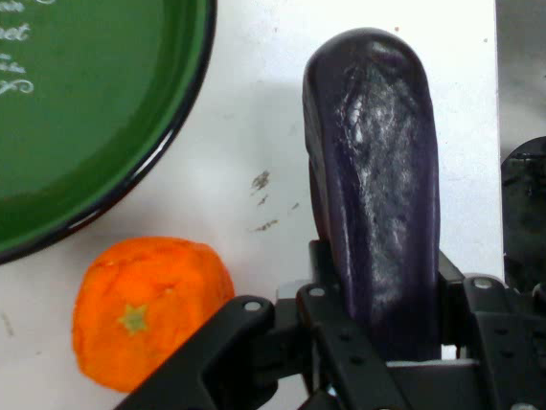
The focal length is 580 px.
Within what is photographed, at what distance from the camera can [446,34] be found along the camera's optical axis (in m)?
0.262

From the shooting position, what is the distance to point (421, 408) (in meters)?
0.105

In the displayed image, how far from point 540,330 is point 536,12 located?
25.72 inches

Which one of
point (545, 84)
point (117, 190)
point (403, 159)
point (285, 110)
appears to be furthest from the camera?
point (545, 84)

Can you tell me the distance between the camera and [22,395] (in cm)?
23.0

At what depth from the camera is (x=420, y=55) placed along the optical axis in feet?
0.853

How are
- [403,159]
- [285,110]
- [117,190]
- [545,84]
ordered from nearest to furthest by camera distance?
[403,159]
[117,190]
[285,110]
[545,84]

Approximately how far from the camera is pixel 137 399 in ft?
0.353

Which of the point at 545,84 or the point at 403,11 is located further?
the point at 545,84

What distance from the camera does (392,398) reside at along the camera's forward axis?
0.322 feet

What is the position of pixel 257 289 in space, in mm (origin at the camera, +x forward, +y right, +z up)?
(239, -7, -35)

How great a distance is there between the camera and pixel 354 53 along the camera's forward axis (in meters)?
0.159

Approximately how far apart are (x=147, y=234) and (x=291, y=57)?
0.100 metres

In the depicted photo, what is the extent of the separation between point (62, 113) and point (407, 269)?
0.163m

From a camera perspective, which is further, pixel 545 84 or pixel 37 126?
pixel 545 84

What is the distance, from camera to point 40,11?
255 mm

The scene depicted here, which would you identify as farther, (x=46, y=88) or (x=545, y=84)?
(x=545, y=84)

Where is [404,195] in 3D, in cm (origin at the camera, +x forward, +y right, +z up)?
(15.9, 3.6, 0.3)

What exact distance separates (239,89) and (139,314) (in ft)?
0.366

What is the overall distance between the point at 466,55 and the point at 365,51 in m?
0.121

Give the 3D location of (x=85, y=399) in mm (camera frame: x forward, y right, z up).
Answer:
(231, -74, -77)

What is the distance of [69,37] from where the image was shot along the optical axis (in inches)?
9.97

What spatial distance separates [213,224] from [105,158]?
5.1 centimetres
